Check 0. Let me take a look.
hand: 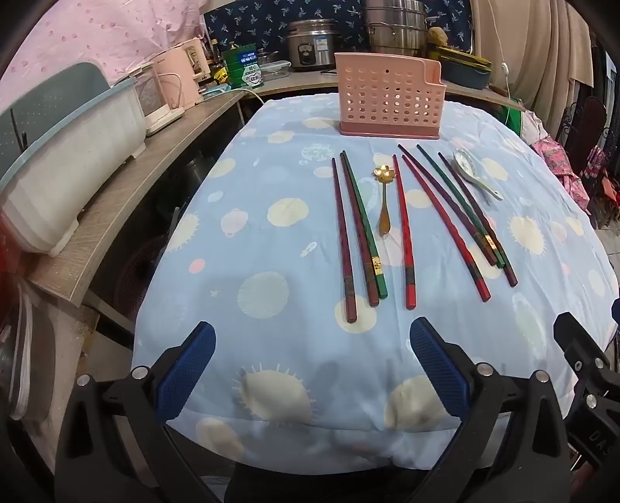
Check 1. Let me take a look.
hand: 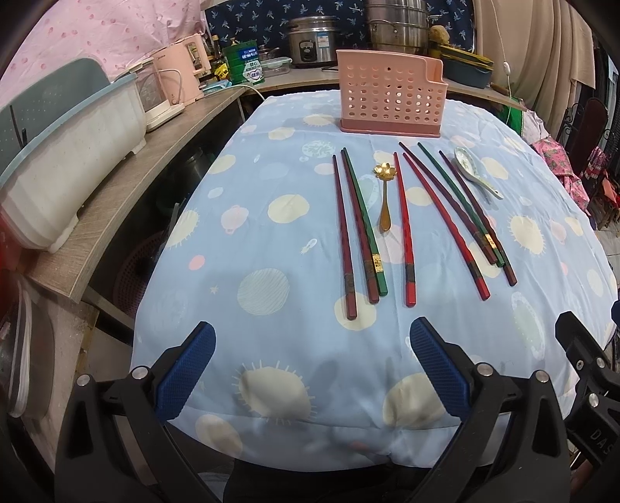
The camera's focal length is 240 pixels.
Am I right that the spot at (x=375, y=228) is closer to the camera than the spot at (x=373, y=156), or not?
Yes
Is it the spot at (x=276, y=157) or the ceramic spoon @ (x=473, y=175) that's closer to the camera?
The ceramic spoon @ (x=473, y=175)
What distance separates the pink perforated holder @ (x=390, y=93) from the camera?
30.2 cm
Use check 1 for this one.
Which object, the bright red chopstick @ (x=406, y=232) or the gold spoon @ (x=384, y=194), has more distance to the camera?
The gold spoon
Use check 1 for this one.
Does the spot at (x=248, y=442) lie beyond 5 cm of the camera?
Yes
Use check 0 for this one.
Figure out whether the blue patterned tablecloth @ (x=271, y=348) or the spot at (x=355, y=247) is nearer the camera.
The blue patterned tablecloth @ (x=271, y=348)
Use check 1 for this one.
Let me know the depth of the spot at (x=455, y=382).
6.4 cm
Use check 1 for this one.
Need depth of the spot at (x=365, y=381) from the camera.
14.9 cm
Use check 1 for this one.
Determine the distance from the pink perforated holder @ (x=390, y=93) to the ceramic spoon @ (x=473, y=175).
18.1 cm
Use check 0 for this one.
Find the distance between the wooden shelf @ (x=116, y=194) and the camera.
29.5 cm
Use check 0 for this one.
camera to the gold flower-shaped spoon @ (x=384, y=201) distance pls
26.0 cm
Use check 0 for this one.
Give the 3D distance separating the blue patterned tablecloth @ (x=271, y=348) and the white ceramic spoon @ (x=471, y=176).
32.3 cm
